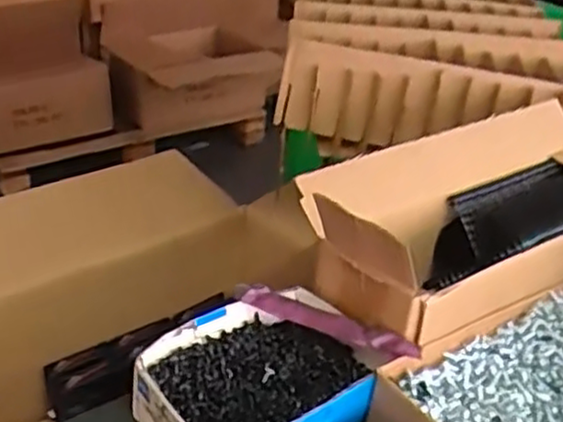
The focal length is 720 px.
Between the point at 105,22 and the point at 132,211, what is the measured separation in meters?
1.59

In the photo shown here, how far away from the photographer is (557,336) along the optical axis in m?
0.53

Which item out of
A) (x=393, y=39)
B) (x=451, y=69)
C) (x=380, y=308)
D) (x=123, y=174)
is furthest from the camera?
(x=123, y=174)

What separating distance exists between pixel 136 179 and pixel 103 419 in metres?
0.51

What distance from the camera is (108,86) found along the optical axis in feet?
7.72

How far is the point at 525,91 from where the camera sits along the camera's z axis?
0.75 metres

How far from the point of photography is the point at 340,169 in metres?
0.57

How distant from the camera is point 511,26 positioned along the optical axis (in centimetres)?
90.6

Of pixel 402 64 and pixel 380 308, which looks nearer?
pixel 380 308

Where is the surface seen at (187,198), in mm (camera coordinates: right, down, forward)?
(-126, -17, 946)

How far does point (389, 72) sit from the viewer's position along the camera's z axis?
2.478ft

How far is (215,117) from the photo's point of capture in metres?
2.43

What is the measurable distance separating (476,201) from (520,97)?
0.579 ft

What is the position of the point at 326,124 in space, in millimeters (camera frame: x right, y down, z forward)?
(45, -91, 793)

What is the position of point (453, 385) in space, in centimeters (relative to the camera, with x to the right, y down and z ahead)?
(11.4, 11.7, 48.7)

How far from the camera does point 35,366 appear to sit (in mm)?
836

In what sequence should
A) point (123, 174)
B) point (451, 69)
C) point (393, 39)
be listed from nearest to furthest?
point (451, 69) < point (393, 39) < point (123, 174)

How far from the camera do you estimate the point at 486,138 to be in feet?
2.11

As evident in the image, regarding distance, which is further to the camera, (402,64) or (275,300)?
(402,64)

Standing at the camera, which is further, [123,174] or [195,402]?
[123,174]

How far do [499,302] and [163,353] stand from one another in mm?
241

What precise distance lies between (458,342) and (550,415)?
0.240 feet

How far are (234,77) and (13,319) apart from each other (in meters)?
1.64
